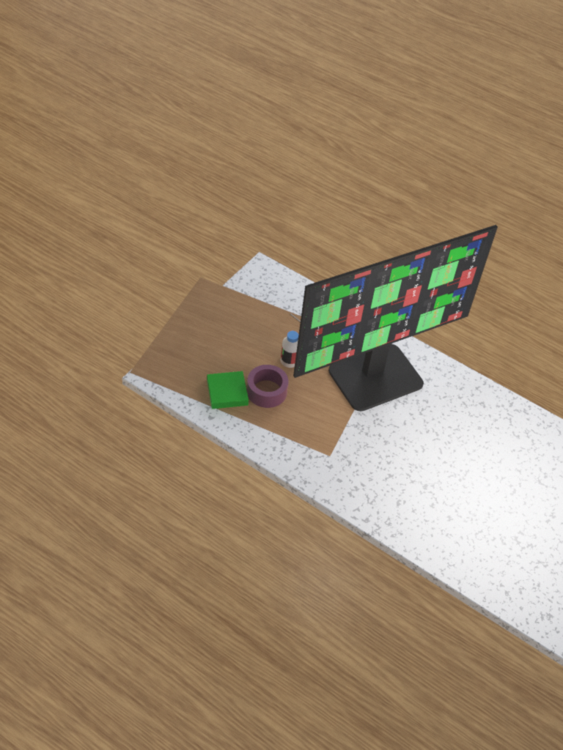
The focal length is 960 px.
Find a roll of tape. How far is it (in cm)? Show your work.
Location: (268, 376)
Edges: (267, 365), (267, 407)
Size in the image = 407 - 365 = 42 px
Real size ≈ 11.5 cm
Depth = focal length * real size / size in the image = 960 * 11.5 / 42 = 262.9 cm
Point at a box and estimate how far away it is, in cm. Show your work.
Location: (227, 390)
Edges: (209, 391), (246, 388)
Size in the image = sqrt((246 - 209)^2 + (391 - 388)^2) = 37 px
Real size ≈ 9.5 cm
Depth = focal length * real size / size in the image = 960 * 9.5 / 37 = 246.5 cm
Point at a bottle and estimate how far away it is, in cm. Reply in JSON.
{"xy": [289, 349], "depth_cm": 252.1}
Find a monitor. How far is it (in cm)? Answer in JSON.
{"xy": [387, 316], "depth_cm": 237.0}
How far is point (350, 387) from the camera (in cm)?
253.8
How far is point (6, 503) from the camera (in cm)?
330.6
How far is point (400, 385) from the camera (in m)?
2.553
